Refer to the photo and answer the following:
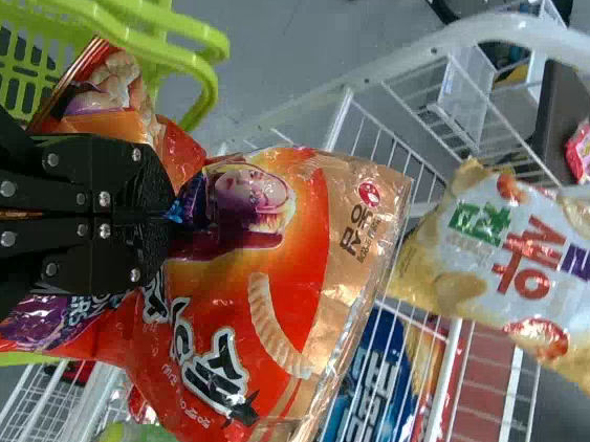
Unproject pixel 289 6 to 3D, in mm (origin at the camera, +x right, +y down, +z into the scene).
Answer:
(-19, -796, 1508)

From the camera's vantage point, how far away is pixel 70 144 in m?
0.119

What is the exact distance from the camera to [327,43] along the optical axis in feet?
5.247

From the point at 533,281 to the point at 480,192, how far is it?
9.9cm

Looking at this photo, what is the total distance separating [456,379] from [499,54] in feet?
7.045

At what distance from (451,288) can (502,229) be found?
74mm

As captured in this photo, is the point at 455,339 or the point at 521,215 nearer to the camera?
the point at 521,215

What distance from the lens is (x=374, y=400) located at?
1.470 ft

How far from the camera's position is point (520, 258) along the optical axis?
1.204 ft

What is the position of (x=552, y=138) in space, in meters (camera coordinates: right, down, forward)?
(0.675, -0.216, 1.039)

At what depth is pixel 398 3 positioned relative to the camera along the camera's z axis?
1.821m

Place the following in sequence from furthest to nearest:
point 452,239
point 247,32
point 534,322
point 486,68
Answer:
1. point 486,68
2. point 247,32
3. point 452,239
4. point 534,322

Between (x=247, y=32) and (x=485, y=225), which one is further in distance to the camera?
(x=247, y=32)

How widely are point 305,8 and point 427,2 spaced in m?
0.754

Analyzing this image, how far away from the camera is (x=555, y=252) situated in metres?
0.361

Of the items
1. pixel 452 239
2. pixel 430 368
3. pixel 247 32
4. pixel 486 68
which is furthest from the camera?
pixel 486 68

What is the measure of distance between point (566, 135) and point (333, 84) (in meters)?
0.971

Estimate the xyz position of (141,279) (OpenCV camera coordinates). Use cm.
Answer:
(-5.2, 2.0, 14.3)

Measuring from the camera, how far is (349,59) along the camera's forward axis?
65.32 inches

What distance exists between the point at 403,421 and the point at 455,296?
0.158 metres

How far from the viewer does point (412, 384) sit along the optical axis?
449 mm

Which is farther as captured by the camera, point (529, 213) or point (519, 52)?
point (519, 52)

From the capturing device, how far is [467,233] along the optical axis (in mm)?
392
